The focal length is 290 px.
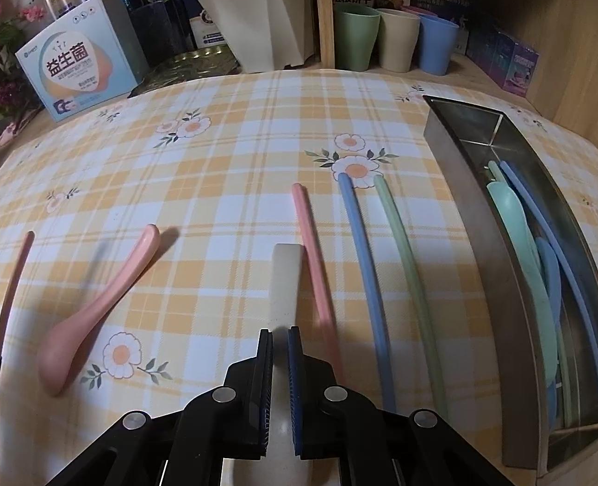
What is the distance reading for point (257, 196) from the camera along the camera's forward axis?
7.93 inches

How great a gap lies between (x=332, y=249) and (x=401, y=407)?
100 millimetres

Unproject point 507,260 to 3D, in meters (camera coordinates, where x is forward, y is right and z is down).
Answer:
(0.124, 0.113, 0.006)

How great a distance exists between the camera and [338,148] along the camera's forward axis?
0.23 meters

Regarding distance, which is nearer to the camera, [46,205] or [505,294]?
[505,294]

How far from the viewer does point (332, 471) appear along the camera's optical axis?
0.340ft

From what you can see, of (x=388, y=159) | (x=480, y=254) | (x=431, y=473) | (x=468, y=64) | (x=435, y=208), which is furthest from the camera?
(x=468, y=64)

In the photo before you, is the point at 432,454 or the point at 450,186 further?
the point at 450,186

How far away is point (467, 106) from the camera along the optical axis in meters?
0.21

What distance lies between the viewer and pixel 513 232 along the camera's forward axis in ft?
0.52

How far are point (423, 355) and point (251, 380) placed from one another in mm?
98

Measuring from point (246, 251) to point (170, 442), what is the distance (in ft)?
0.42

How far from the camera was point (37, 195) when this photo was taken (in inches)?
9.62

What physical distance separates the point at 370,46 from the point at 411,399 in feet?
1.43

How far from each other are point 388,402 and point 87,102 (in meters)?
0.70

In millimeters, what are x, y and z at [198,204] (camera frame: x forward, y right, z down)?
(201, -73, -29)

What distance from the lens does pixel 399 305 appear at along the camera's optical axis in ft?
0.49

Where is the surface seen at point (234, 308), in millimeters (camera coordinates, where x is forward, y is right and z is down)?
(154, -36, 37)

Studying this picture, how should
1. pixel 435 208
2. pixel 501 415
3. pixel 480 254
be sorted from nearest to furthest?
pixel 501 415
pixel 480 254
pixel 435 208

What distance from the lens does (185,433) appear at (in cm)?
5.6

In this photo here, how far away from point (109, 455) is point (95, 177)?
28.4 centimetres

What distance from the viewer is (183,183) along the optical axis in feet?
0.71

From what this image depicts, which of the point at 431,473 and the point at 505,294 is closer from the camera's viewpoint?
the point at 431,473
